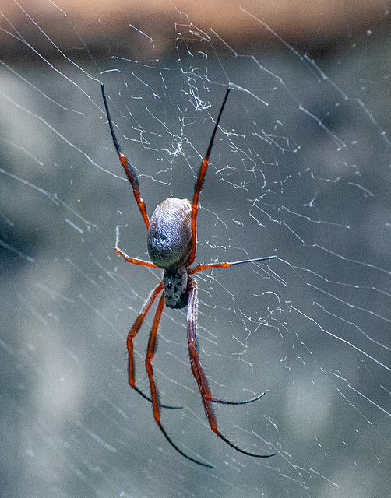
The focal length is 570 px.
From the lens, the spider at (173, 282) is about 5.3 in away.
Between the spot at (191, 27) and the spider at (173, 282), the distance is 2.5 in.
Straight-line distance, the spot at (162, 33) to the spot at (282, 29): 1.3 in.
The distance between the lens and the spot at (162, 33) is 5.8 in.
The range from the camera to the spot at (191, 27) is 5.6 in.
